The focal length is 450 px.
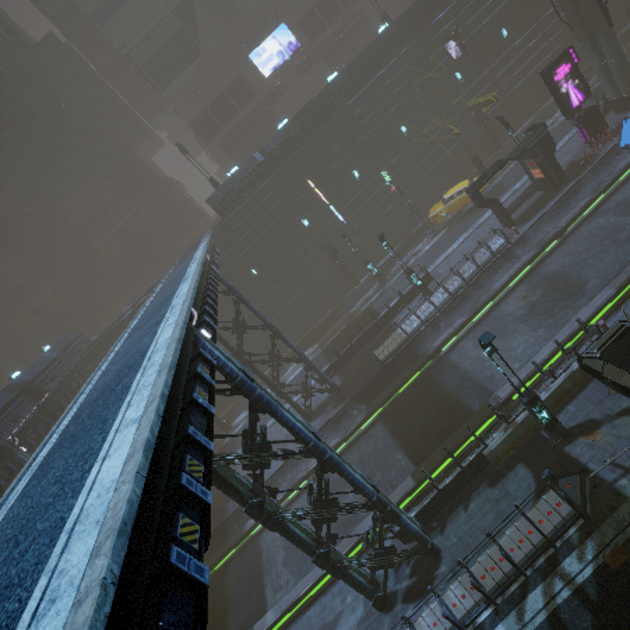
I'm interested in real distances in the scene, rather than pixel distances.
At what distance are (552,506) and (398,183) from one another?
31484 millimetres

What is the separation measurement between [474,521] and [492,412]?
5.08m

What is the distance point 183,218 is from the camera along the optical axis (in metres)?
50.8

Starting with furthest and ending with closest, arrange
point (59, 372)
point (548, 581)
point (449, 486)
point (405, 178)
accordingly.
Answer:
point (405, 178) > point (59, 372) > point (449, 486) > point (548, 581)

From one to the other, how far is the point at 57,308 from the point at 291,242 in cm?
2859

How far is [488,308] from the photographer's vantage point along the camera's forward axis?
2524 centimetres

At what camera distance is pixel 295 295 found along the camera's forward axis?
3993 centimetres

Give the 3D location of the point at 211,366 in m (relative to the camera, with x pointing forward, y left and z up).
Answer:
(11.10, 2.50, -1.27)

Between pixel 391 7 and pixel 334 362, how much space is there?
46323 mm

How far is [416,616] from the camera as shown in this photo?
1438cm

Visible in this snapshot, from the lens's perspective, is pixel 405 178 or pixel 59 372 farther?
pixel 405 178

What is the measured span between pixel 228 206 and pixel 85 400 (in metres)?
28.2

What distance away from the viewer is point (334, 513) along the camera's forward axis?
14141 millimetres

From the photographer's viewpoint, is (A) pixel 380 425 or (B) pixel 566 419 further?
(A) pixel 380 425

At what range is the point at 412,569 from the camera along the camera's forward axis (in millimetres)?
15726

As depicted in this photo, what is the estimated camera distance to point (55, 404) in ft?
105

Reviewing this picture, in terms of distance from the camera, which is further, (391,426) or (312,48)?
(312,48)

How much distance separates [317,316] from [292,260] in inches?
223

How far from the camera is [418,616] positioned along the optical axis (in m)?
13.6

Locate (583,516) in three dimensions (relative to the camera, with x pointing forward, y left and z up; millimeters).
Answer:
(12632, -7841, -5870)

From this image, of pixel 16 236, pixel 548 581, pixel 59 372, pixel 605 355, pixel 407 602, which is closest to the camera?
pixel 548 581

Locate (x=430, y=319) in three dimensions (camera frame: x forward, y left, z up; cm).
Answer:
(2698, -715, -27)

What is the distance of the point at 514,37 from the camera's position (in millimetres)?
38174
